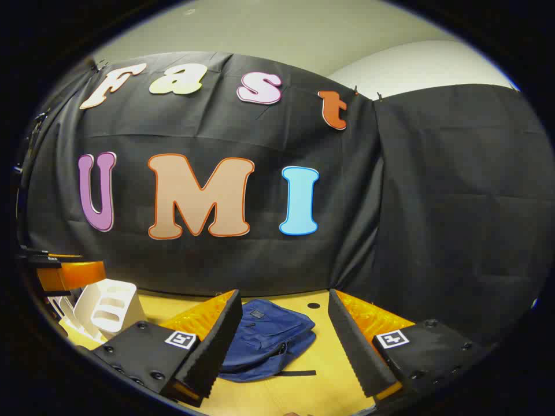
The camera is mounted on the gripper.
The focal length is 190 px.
- Which lies at a shorter distance from the camera: the surface at x=162, y=121 or the surface at x=396, y=247?
= surface at x=162, y=121
- What is the depth value of the surface at x=246, y=124? (in inches)
= 23.5
- Please tell me whether the surface at x=278, y=323 or the surface at x=209, y=220 is farther from the camera.
= surface at x=209, y=220
